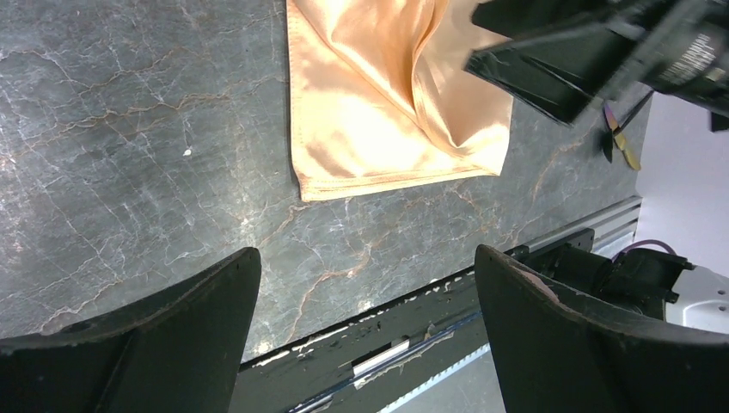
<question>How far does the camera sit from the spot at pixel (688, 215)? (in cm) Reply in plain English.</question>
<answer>In this image, the depth of the spot at pixel (688, 215) is roughly 65.1 cm.</answer>
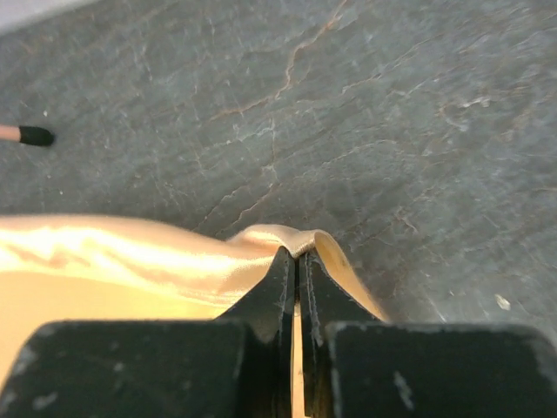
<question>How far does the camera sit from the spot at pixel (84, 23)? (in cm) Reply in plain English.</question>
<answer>In this image, the depth of the spot at pixel (84, 23) is roughly 43.0 cm.</answer>
